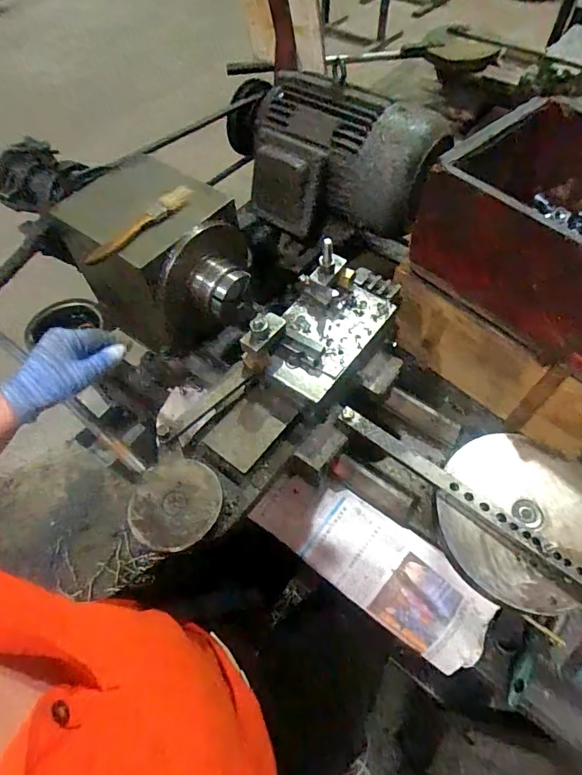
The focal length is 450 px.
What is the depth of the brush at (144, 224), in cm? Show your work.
Opposite edges: (84, 264), (192, 190)
Real span parallel to the image plane: about 15.2 cm
Apparent span = sqrt((192 - 84)^2 + (264 - 190)^2) = 131 px
Depth = focal length * real span / apparent span = 450 * 15.2 / 131 = 52.2 cm
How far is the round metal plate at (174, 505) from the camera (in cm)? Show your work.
Opposite edges: (127, 506), (222, 506)
Real span parallel to the image plane: about 9.9 cm
Apparent span = 222 - 127 = 95 px
Depth = focal length * real span / apparent span = 450 * 9.9 / 95 = 46.9 cm
